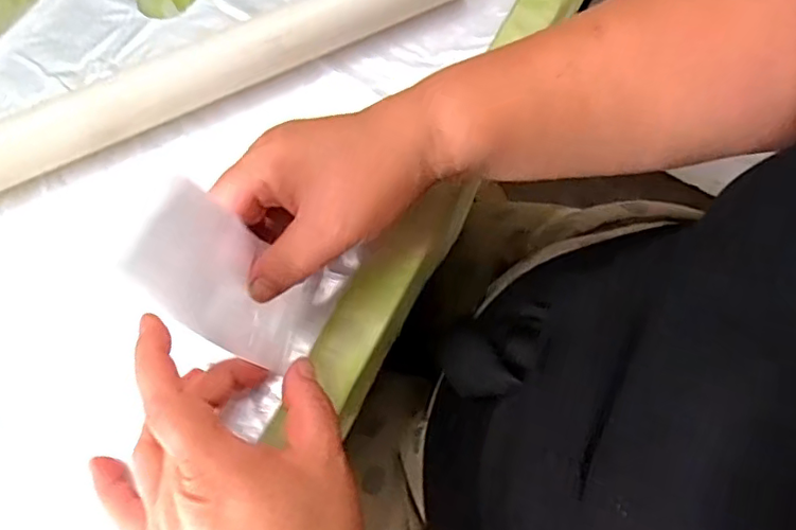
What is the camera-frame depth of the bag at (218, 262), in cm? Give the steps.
Edge pixels: (140, 227), (292, 349)
Actual span across the view: about 9.4 cm
Apparent span = sqrt((292 - 140)^2 + (349 - 227)^2) = 195 px
Focal length: about 610 px
Depth = focal length * actual span / apparent span = 610 * 9.4 / 195 = 29.4 cm
